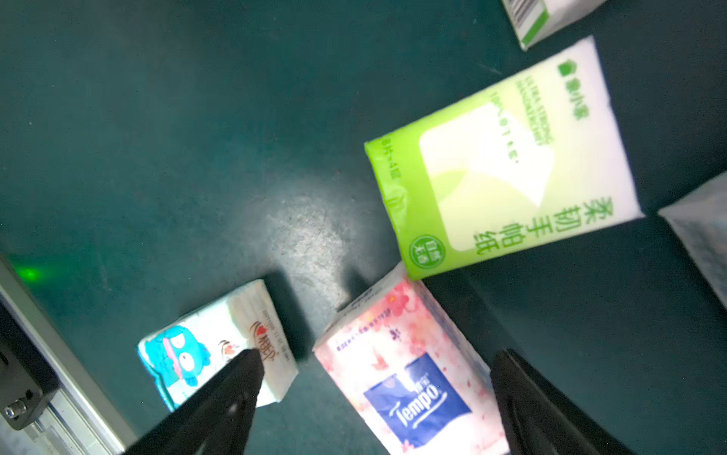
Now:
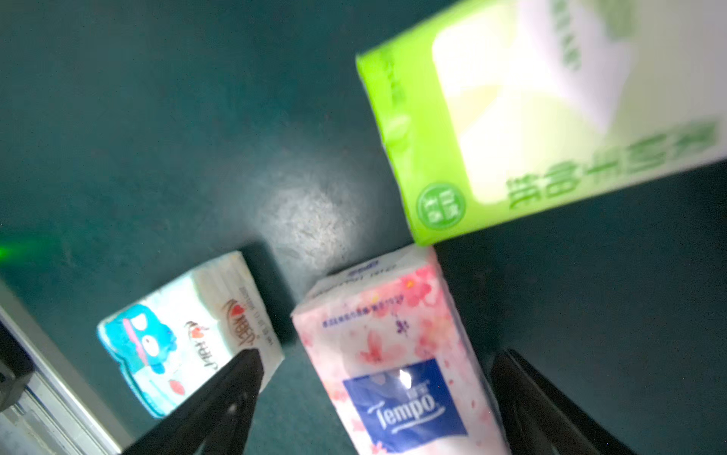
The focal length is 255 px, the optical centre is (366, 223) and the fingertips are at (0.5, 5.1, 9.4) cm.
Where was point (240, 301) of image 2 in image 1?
[263, 322]
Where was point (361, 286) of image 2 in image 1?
[359, 310]
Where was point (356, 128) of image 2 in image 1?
[362, 181]
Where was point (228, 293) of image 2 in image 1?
[254, 315]
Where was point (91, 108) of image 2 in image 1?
[136, 157]
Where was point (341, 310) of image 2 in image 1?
[348, 334]
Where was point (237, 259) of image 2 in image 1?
[260, 286]
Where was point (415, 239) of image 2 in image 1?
[407, 275]
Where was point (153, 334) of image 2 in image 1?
[189, 351]
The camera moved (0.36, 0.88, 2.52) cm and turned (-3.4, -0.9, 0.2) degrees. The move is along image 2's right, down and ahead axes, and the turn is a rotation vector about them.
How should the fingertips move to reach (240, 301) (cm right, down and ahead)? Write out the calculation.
Same point in image 1: (263, 322)
Lens distortion: small
Corrected for the turn = (263, 322) rotated by (3.4, 0.9, -0.2) degrees = (270, 305)
Shift in x = 270 - 240 = 30 px
Pixels from centre = 270 - 366 = -96 px
Depth = (focal length * move right - pixels from centre * move ahead) / shift = (255 * 0.36 - (-96) * 2.52) / 30 = (91.8 - (-241.92)) / 30 = 333.72 / 30 = 11.1 cm
Right of the camera ~ -5.5 cm
Down from the camera ~ 3.2 cm
From the fingertips = (right, down, depth) - fingertips = (-5.5, 3.2, 11.1) - (0.5, 5.1, 9.4) = (-6.0, -1.9, 1.7) cm
Is that point where the fingertips would close? no
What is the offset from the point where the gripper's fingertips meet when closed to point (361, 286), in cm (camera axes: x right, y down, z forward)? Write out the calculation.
Same point in image 1: (359, 310)
Lens distortion: small
Corrected for the turn = (359, 310) rotated by (3.4, 0.9, -0.2) degrees = (363, 293)
Shift in y = 293 - 286 = 7 px, too small to triangulate
Estimated depth ~ 8.3 cm
Right of the camera = (x - centre x) * depth / focal length = (361 - 366) * 8.3 / 255 = -0.2 cm
Down from the camera = (y - centre y) * depth / focal length = (286 - 223) * 8.3 / 255 = 2.1 cm
From the fingertips = (right, down, depth) - fingertips = (-0.2, 2.1, 8.3) - (0.5, 5.1, 9.4) = (-0.7, -3.0, -1.1) cm
Is that point where the fingertips would close? no
